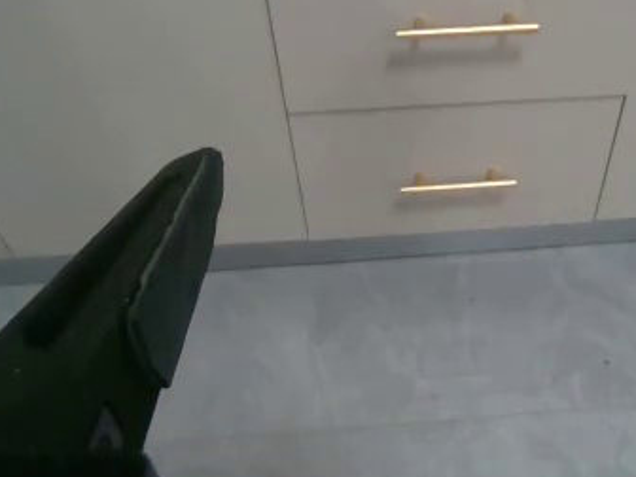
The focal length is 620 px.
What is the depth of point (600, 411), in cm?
76.0
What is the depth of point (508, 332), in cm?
83.7
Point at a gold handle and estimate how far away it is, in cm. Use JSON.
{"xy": [494, 180], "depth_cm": 78.0}
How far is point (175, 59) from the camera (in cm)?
63.6
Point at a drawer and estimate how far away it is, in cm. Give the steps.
Position in the image: (364, 150)
Edge pixels: (300, 177), (606, 159)
Span in pixels = √((606 - 300)² + (177 - 159)²) = 307 px
True span ≈ 38.0 cm
Distance from the camera = focal length × true span / span in pixels = 620 × 38.0 / 307 = 76.7 cm
